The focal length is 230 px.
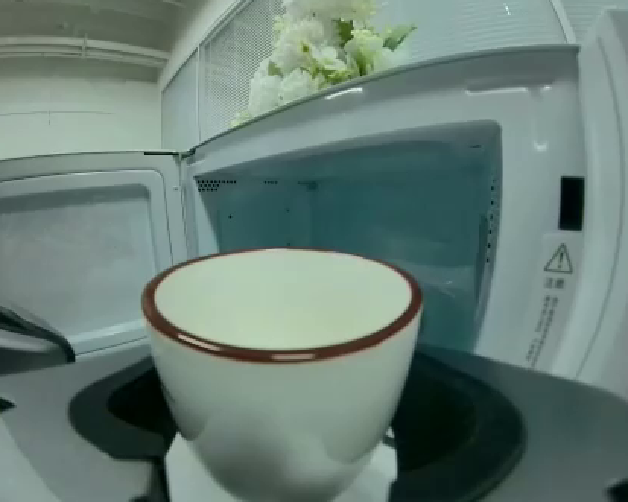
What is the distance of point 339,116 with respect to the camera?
0.404 feet

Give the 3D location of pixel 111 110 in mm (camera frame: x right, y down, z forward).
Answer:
(-2268, -1584, 1728)

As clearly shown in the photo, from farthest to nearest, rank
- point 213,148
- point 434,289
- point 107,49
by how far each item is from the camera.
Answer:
point 107,49
point 434,289
point 213,148

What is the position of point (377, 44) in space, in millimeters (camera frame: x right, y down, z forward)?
(49, -142, 124)

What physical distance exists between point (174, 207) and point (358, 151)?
8.25 inches

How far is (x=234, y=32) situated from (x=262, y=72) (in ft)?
5.48

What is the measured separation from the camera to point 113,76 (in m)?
1.63

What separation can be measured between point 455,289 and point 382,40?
31.9 centimetres

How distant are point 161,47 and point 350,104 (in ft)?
10.95

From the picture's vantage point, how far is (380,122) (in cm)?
11.1

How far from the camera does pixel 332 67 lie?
12.4cm

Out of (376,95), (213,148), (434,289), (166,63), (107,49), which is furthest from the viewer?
(166,63)

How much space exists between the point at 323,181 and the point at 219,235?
0.23m

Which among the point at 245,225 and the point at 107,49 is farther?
the point at 107,49

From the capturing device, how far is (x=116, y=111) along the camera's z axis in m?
1.77

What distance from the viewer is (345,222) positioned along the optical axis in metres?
0.42

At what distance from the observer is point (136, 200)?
0.668ft

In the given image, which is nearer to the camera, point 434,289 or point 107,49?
point 434,289

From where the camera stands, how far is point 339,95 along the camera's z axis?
119mm

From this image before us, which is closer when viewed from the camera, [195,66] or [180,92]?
[195,66]

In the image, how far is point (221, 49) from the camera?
1.22 m

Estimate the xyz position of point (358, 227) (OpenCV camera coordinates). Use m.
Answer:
(0.079, -0.042, 0.410)

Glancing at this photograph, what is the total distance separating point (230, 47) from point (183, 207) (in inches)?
65.91
